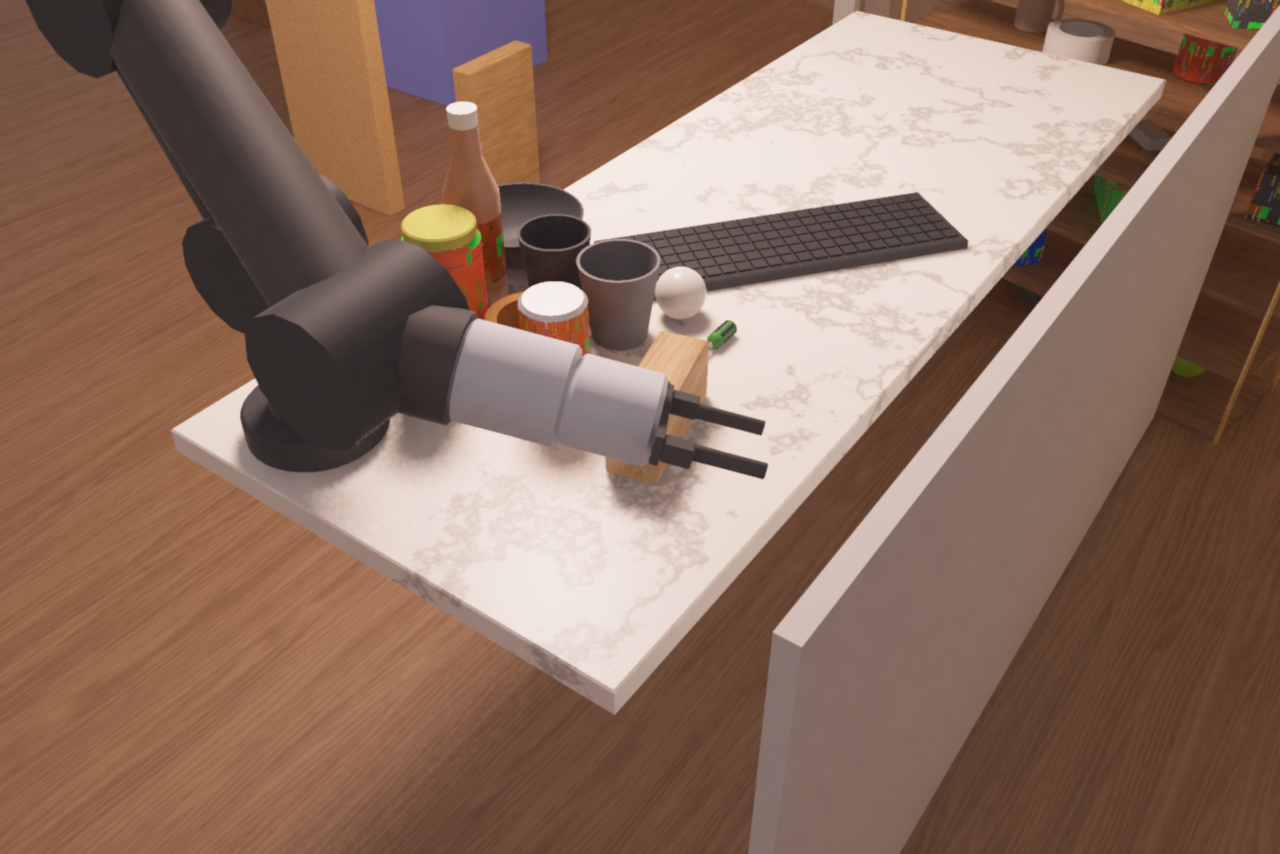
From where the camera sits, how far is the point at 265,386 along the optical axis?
0.765 meters

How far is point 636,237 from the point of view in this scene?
1.352m

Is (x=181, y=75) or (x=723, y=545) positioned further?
(x=723, y=545)

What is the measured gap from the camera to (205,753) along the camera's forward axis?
5.023ft

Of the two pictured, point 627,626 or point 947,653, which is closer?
point 627,626

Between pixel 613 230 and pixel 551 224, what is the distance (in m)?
0.176

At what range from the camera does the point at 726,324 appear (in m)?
1.206

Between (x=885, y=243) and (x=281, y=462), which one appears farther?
(x=885, y=243)

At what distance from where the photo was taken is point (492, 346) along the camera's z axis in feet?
2.440

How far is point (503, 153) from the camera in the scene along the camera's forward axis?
2546 millimetres

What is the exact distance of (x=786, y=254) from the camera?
132.3cm

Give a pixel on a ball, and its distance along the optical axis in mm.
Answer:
(680, 293), 1207 mm

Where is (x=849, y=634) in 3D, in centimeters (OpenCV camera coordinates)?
(14.2, 14.0, 75.9)

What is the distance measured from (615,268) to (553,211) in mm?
206

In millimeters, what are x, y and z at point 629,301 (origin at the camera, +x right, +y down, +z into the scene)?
(-11, -129, 1151)

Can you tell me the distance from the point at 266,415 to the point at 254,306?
15.7 cm

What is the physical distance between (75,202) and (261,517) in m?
1.337

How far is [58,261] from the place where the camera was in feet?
8.313
